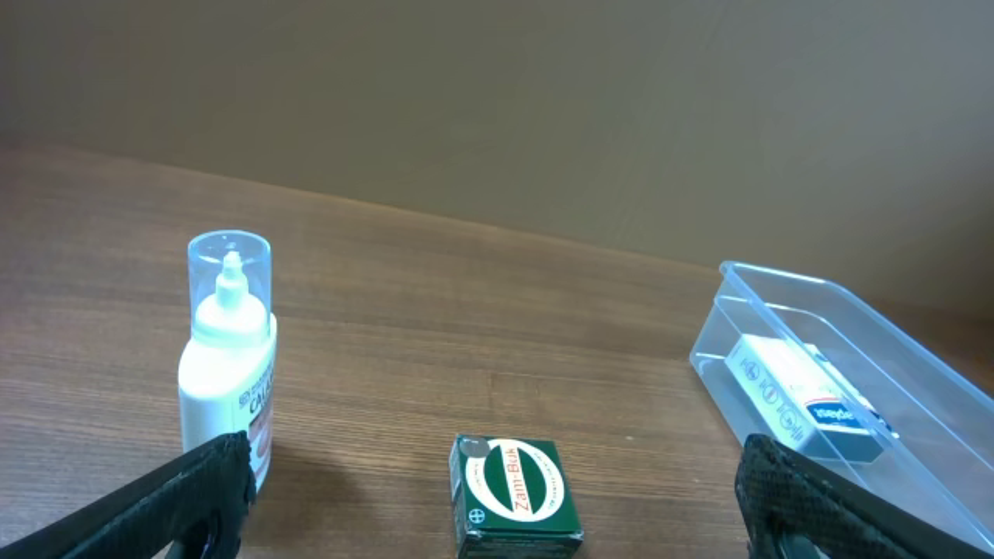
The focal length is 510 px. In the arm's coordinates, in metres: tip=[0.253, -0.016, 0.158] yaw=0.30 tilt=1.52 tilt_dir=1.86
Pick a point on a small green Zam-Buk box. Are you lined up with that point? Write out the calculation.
Small green Zam-Buk box: pixel (513, 499)
Where the gripper would land if it went straight down: below the image
Offset right in the image ≈ 0.044 m
Offset up in the image ≈ 0.105 m
Image right, in the arm's axes = (cos(yaw), sin(yaw)) = (cos(0.30), sin(0.30)) = (0.955, 0.296)
Image up, in the arm's axes = (-sin(yaw), cos(yaw)) = (-0.296, 0.955)
Move = offset right * image right + offset up * image up = 0.044 * (0.955, 0.296) + 0.105 * (-0.296, 0.955) = (0.011, 0.113) m
Target = tip + move = (0.253, -0.016) + (0.011, 0.113) = (0.264, 0.097) m
Length of the move = sqrt(0.011^2 + 0.113^2) = 0.114 m
Lined up (within 0.02 m)? 0.114 >= 0.02, so no
